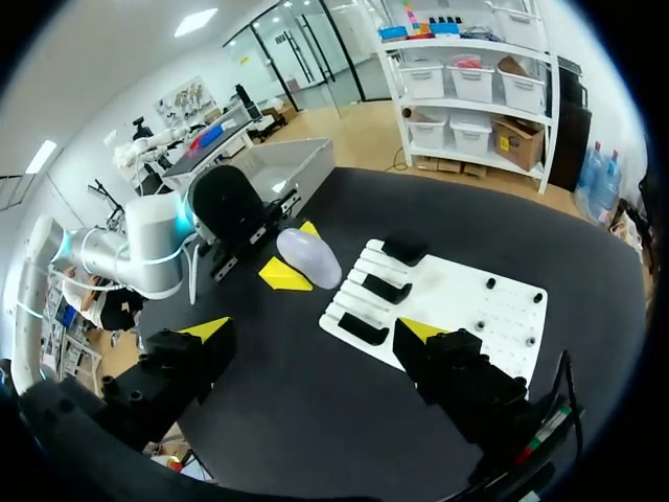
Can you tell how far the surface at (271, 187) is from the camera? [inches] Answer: approx. 23.4 inches
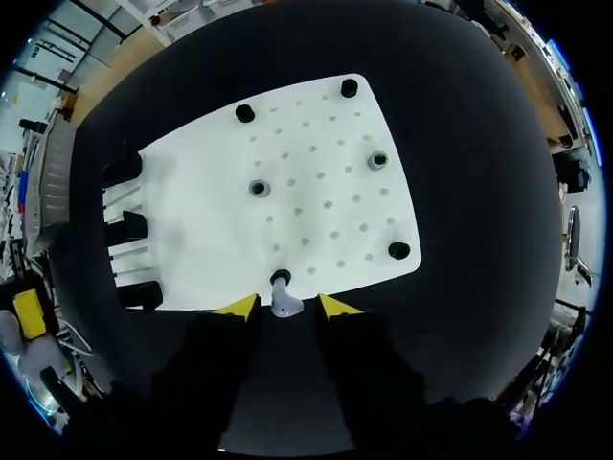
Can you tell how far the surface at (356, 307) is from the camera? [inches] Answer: approx. 5.3 inches
